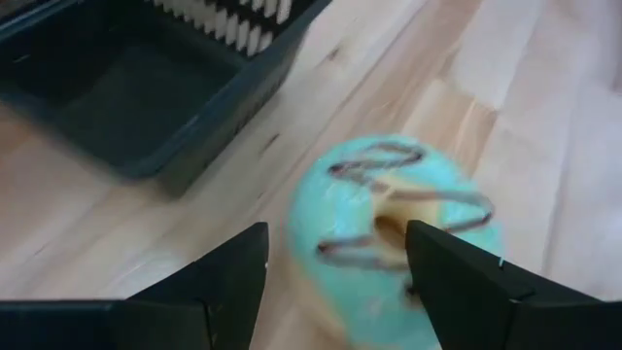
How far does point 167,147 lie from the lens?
0.263 ft

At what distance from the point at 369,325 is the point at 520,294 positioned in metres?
0.048

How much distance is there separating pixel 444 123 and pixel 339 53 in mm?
75

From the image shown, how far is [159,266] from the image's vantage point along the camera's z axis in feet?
0.385

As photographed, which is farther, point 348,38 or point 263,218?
point 348,38

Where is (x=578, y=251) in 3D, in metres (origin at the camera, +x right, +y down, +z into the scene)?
(0.129, 0.036, 0.151)

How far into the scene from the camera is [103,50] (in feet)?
0.533

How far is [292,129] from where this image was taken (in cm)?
15.8

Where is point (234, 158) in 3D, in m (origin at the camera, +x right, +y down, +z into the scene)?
(-0.036, -0.009, 0.145)

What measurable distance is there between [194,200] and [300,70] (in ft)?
0.313

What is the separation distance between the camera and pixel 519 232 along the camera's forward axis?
0.494ft

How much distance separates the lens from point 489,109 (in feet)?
0.625

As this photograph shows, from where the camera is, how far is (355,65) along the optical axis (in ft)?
0.620

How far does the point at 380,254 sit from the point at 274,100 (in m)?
0.100

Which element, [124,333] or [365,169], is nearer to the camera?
[124,333]

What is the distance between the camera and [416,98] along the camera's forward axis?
7.25 inches

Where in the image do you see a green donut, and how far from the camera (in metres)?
(394, 233), 0.115 metres

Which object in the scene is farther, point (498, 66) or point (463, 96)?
point (498, 66)
